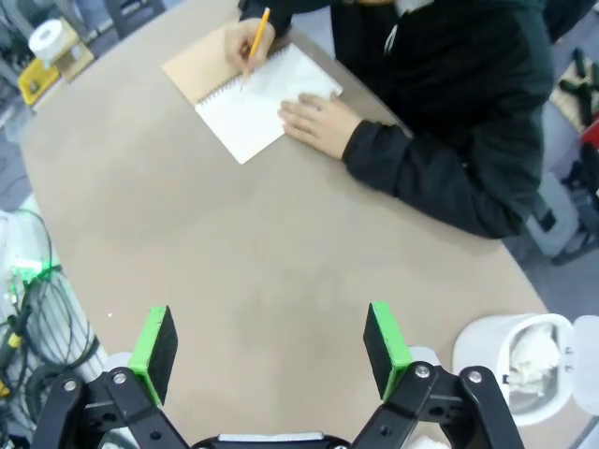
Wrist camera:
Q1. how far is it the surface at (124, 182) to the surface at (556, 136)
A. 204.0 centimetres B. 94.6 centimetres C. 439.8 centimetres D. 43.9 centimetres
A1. A.

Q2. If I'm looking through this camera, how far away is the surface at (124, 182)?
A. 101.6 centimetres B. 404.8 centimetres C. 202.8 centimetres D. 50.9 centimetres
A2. D.

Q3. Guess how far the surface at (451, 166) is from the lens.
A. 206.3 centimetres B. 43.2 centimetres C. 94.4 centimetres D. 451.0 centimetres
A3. B.

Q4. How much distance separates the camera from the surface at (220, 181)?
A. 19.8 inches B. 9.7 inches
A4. A.

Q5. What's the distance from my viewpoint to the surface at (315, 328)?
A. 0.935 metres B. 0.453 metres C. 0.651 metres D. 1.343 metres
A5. B.

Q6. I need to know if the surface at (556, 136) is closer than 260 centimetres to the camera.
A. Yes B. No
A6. A.

